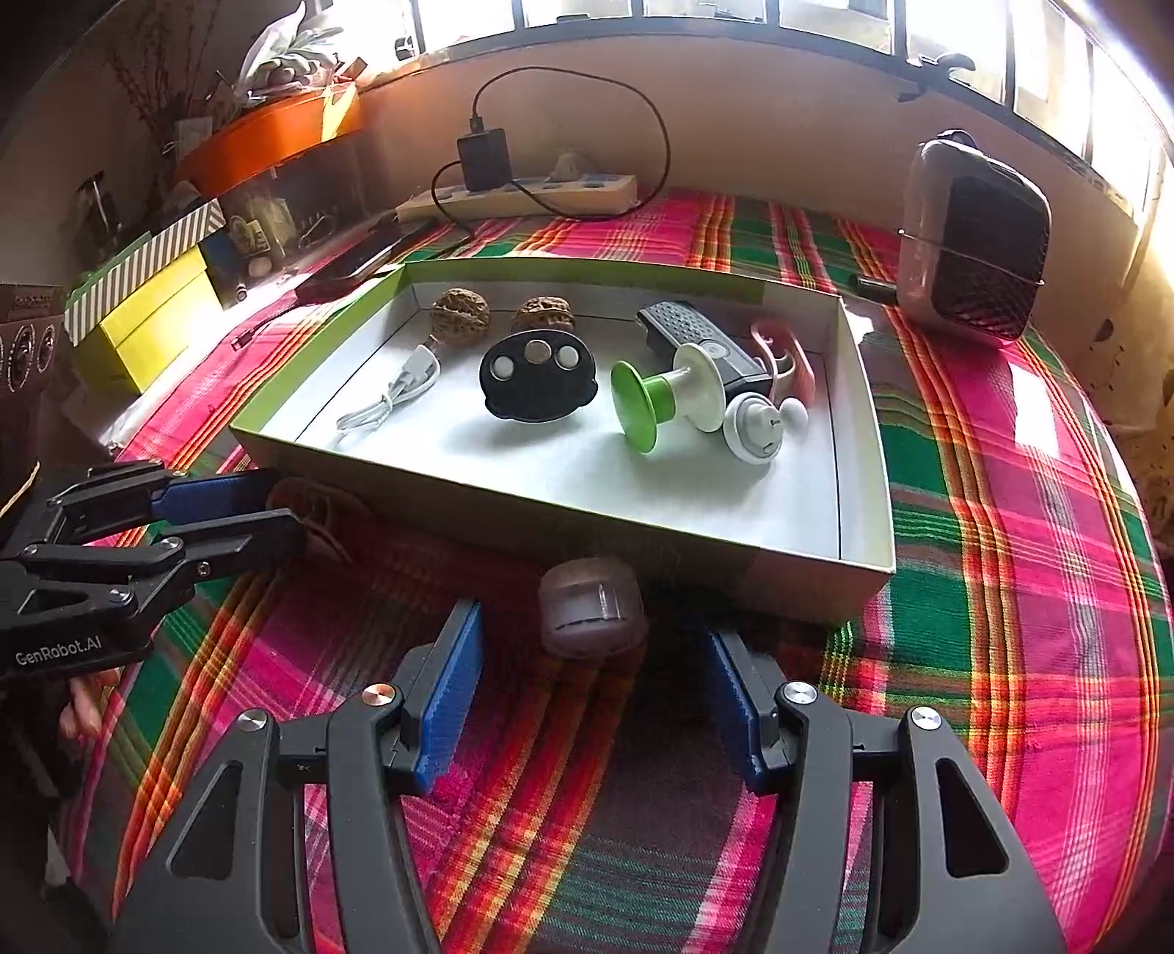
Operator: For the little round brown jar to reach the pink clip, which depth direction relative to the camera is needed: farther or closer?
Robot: Farther.
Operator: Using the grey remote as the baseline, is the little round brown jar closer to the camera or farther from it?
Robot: Closer.
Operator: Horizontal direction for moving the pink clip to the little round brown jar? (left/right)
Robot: Left.
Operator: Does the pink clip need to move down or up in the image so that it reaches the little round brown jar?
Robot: Down.
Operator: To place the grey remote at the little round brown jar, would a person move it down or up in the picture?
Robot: Down.
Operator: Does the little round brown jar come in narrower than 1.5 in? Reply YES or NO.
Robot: YES.
